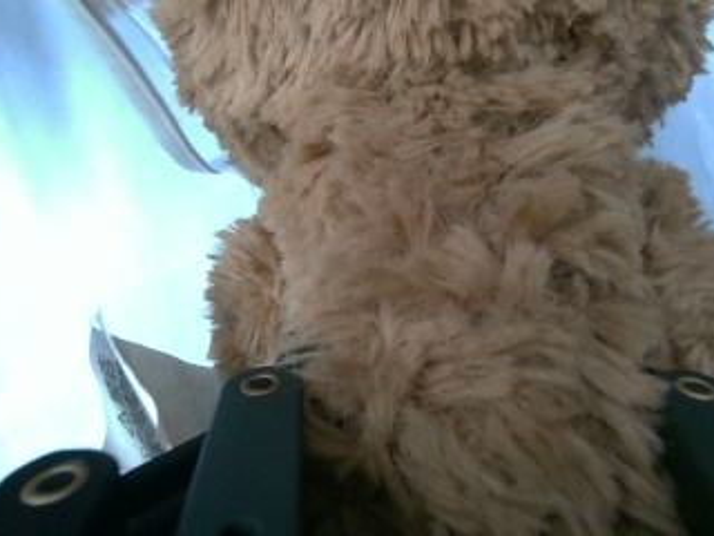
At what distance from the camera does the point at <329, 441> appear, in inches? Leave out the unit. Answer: 2.9
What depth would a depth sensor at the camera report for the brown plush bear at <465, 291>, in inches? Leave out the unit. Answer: 3.0
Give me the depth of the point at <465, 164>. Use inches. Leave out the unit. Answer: 3.3
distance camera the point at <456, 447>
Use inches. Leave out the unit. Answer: 2.6
